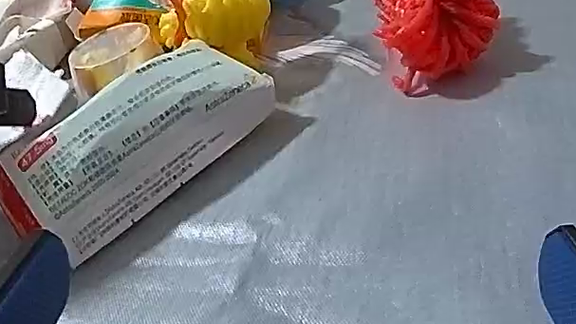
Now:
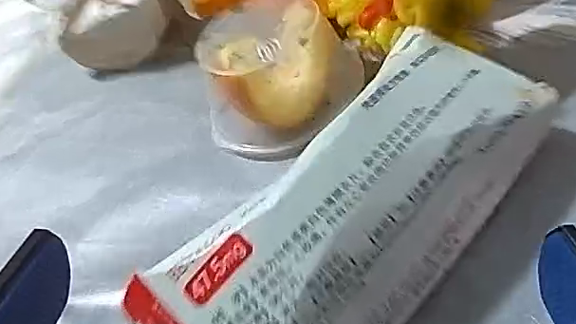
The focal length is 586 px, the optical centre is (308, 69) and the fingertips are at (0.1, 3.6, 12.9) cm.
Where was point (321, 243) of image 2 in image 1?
[93, 139]
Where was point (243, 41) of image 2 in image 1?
[98, 50]
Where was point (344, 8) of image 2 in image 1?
[168, 33]
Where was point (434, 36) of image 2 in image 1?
[206, 46]
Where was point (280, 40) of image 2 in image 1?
[119, 49]
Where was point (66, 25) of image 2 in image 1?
out of view
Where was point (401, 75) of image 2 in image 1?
[167, 59]
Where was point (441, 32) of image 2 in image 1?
[215, 46]
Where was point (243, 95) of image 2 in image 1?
[91, 81]
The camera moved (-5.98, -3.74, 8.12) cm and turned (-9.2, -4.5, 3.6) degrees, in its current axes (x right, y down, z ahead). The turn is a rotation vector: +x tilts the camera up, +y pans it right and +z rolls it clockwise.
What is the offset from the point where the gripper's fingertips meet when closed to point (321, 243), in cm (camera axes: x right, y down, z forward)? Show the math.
Same point in image 1: (93, 139)
Lens distortion: significant, but it mostly cancels in the depth
With the camera's turn undone = (93, 139) rotated by (9.2, 4.5, -3.6) degrees = (147, 56)
Shift in y = 56 - 243 = -187 px
Pixels from centre = 56 - 69 = -13 px
Depth = (focal length * move down - pixels from centre * move ahead) / shift = (586 * (-3.74) - (-13) * 8.12) / (-187) = (-2191.64 - (-105.56)) / (-187) = -2086.08 / (-187) = 11.2 cm
Right of the camera = (x - centre x) * depth / focal length = (321 - 308) * 11.2 / 586 = 0.2 cm
Down from the camera = (y - centre y) * depth / focal length = (243 - 69) * 11.2 / 586 = 3.3 cm
Offset = (right, down, depth) - fingertips = (0.2, 3.3, 11.2) - (0.1, 3.6, 12.9) = (0.1, -0.3, -1.7) cm
If I closed now, would that point be between the fingertips? yes
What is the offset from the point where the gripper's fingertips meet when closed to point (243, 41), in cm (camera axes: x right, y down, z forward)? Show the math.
Same point in image 1: (98, 50)
Lens distortion: too large to triangulate
Estimated depth: about 18.6 cm
Right of the camera = (x - centre x) * depth / focal length = (243 - 308) * 18.6 / 586 = -2.1 cm
Down from the camera = (y - centre y) * depth / focal length = (41 - 69) * 18.6 / 586 = -0.9 cm
Offset = (right, down, depth) - fingertips = (-2.1, -0.9, 18.6) - (0.1, 3.6, 12.9) = (-2.2, -4.5, 5.7) cm
If I closed now, would that point be between the fingertips? no
